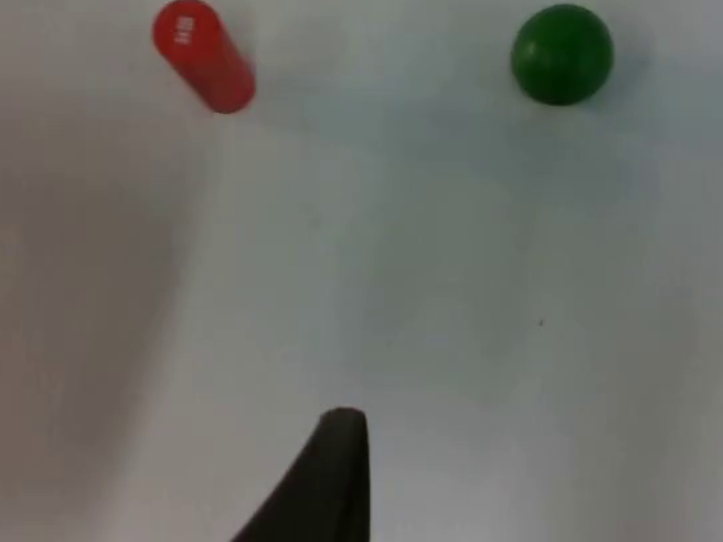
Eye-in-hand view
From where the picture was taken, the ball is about 14 inches away.
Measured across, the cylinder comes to 1 inch.
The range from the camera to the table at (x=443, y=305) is 14 inches.
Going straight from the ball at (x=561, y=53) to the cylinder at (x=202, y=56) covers 6 inches.
